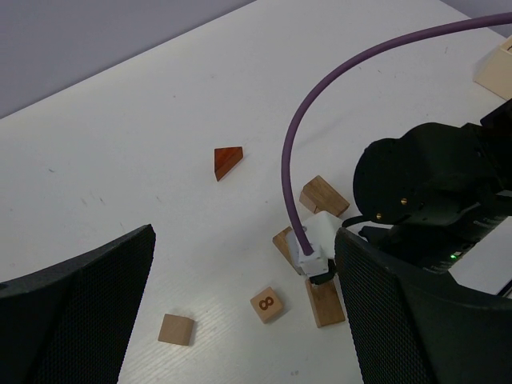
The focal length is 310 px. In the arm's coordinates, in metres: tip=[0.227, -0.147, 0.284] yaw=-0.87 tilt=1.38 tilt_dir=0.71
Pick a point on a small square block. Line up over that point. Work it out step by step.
Small square block: at (266, 303)
Going straight down, the gripper lands at: (257, 311)
Error right in the image ≈ 0.010 m
Error up in the image ≈ 0.009 m
Image right, in the arm's axes = (cos(yaw), sin(yaw)) = (cos(-0.87), sin(-0.87)) = (0.645, -0.764)
Image up, in the arm's axes = (-sin(yaw), cos(yaw)) = (0.764, 0.645)
Move = error right · image right + error up · image up = 0.010 · (0.645, -0.764) + 0.009 · (0.764, 0.645) = (0.013, -0.002) m
Target = tip + move = (0.227, -0.147) + (0.013, -0.002) = (0.240, -0.149) m
Length of the move = √(0.013² + (-0.002)²) = 0.013 m
Lined up before moving (within 0.02 m)? 0.013 < 0.02, so yes
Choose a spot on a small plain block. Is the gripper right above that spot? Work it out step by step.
Small plain block: at (177, 328)
Going straight down, the gripper lands at: (257, 311)
Error right in the image ≈ -0.093 m
Error up in the image ≈ -0.021 m
Image right, in the arm's axes = (cos(yaw), sin(yaw)) = (cos(-0.87), sin(-0.87)) = (0.645, -0.764)
Image up, in the arm's axes = (-sin(yaw), cos(yaw)) = (0.764, 0.645)
Move = error right · image right + error up · image up = -0.093 · (0.645, -0.764) + (-0.021) · (0.764, 0.645) = (-0.076, 0.058) m
Target = tip + move = (0.227, -0.147) + (-0.076, 0.058) = (0.151, -0.089) m
Length of the move = √((-0.076)² + 0.058²) = 0.096 m
Lined up (within 0.02 m)? 0.096 ≥ 0.02, so no
